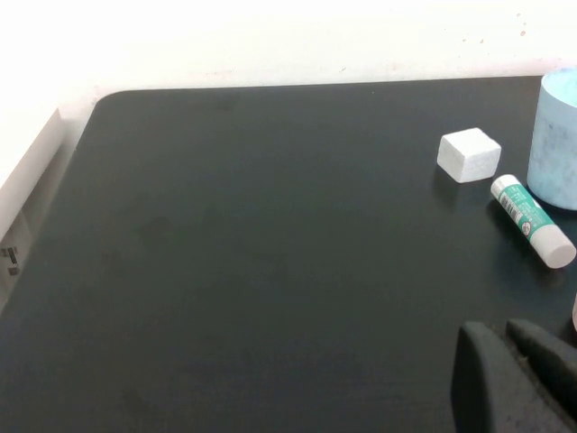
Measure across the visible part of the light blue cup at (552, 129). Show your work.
True size ≈ 9.7 cm
Endpoints: (552, 72), (552, 204)
Size in the image = 204 - 72 = 132 px
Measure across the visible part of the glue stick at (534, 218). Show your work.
True size ≈ 2.0 cm
Endpoints: (521, 231), (543, 211)
Size in the image = sqrt((543 - 521)^2 + (231 - 211)^2) = 30 px
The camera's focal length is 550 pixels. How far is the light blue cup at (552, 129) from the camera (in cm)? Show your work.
Depth = focal length * true size / size in the image = 550 * 9.7 / 132 = 40.4 cm
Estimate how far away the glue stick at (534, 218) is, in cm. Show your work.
Depth = focal length * true size / size in the image = 550 * 2.0 / 30 = 36.7 cm
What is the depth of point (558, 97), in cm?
37.7
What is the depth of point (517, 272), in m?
0.364
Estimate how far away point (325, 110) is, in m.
0.559
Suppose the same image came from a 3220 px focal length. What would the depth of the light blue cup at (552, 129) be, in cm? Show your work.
Depth = focal length * true size / size in the image = 3220 * 9.7 / 132 = 236.6 cm
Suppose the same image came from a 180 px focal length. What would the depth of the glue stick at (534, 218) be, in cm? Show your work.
Depth = focal length * true size / size in the image = 180 * 2.0 / 30 = 12.0 cm
